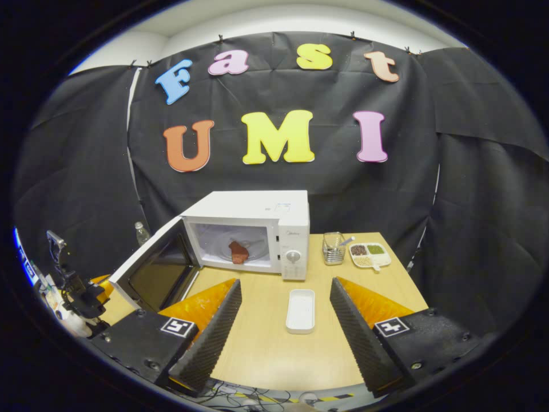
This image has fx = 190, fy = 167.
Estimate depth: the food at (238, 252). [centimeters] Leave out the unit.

63.1

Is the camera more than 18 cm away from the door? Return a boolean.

True

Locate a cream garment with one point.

Cream garment not visible

